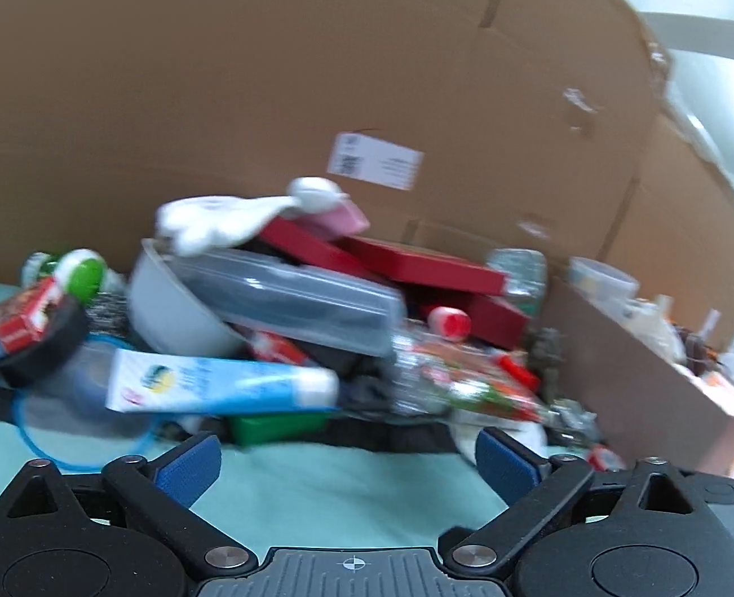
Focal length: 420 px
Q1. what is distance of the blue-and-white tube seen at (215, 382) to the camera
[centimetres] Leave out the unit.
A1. 23.9

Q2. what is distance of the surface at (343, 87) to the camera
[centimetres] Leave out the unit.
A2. 34.0

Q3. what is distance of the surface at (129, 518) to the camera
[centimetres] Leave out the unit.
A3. 7.0

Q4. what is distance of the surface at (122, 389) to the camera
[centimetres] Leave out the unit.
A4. 21.7

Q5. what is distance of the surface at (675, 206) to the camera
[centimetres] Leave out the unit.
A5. 58.2

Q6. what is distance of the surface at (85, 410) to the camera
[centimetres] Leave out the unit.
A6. 20.7

